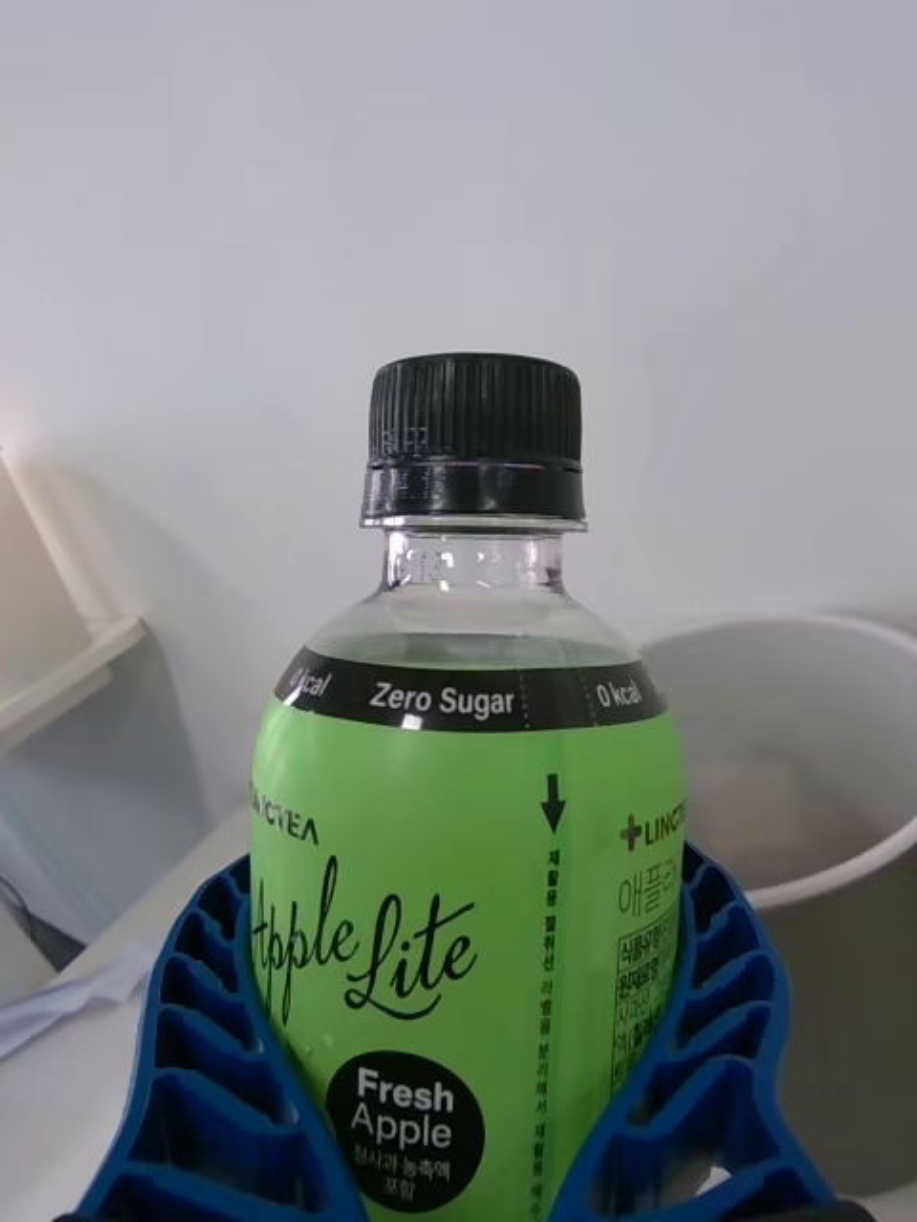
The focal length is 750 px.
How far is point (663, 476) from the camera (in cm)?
39.4
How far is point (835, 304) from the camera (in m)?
0.32
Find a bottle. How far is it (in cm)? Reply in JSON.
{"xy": [467, 837], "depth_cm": 9.0}
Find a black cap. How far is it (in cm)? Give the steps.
Pixel: (457, 434)
Opposite edges: (473, 354), (473, 514)
Size in the image = 514 - 354 = 160 px
Physical size ~ 2.3 cm
Depth = focal length * physical size / size in the image = 750 * 2.3 / 160 = 10.8 cm
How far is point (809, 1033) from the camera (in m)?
0.29
